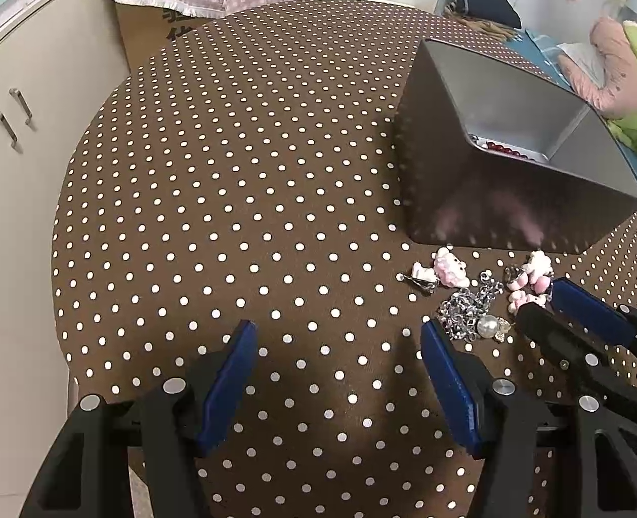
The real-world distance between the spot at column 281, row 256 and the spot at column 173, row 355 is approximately 7 cm.
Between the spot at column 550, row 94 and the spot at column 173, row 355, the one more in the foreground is the spot at column 173, row 355.
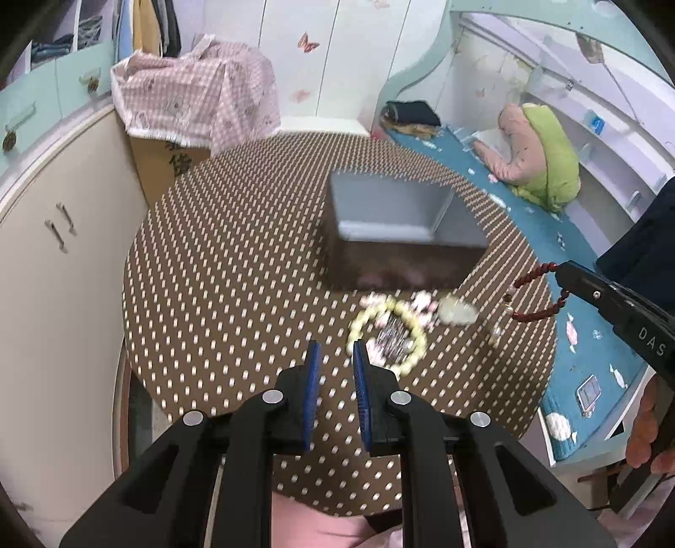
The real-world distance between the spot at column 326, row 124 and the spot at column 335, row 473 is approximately 160 cm.
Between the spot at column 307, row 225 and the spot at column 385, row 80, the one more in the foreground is the spot at column 307, row 225.
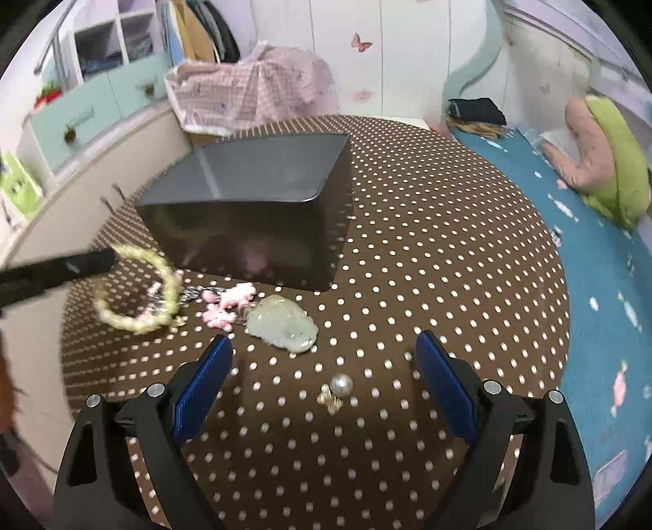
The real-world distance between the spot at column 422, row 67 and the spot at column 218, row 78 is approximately 114 cm.
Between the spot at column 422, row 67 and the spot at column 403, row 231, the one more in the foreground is the spot at column 403, row 231.
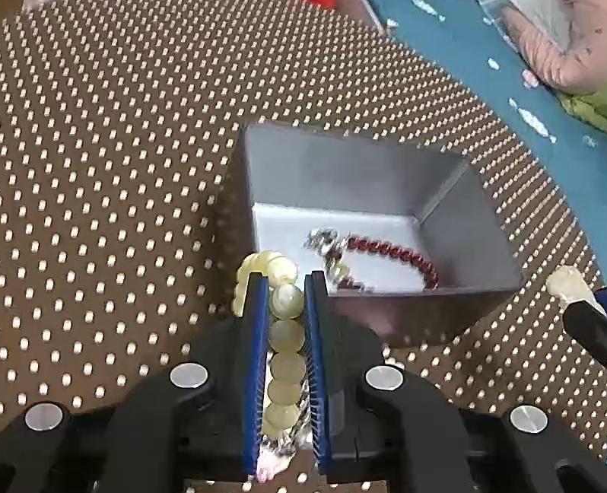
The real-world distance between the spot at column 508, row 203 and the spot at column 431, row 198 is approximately 12 cm.
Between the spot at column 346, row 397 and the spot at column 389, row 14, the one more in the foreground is the spot at column 346, row 397.
